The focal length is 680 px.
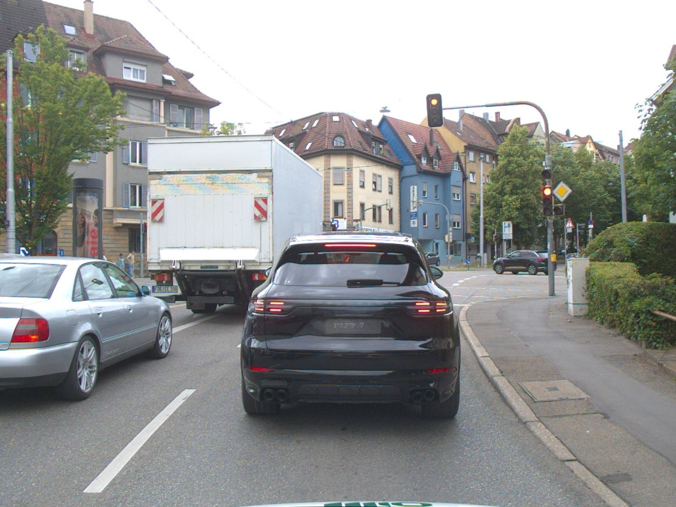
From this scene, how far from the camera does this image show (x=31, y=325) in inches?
242

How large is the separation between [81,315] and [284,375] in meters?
2.46

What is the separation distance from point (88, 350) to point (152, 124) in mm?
50097

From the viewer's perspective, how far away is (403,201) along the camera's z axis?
7893 centimetres

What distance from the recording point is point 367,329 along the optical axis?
5.52 meters

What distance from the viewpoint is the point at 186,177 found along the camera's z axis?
43.8ft

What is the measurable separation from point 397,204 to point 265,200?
65.8 metres

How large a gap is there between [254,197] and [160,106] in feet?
147

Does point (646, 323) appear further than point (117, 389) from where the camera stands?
Yes

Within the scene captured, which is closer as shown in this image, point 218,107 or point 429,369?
point 429,369

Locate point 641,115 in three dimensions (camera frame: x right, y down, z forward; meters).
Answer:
(7.23, -3.14, 16.17)

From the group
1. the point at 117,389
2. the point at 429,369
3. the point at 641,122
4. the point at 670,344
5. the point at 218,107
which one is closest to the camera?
the point at 429,369

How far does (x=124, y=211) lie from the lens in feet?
173

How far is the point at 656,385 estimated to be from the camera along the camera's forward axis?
691 centimetres

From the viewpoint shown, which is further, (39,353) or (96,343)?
(96,343)

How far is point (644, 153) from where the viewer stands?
1725cm

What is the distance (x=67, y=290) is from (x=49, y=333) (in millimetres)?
604

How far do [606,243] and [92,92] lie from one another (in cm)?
2159

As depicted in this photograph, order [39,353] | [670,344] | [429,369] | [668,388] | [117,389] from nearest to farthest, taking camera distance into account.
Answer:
[429,369] < [39,353] < [668,388] < [117,389] < [670,344]

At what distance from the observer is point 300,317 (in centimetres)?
567

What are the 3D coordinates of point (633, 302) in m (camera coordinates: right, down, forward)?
(3.97, 0.63, 9.16)

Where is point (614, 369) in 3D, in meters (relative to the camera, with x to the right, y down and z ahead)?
(3.17, 1.27, 7.81)

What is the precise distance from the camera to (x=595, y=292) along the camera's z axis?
11951 mm
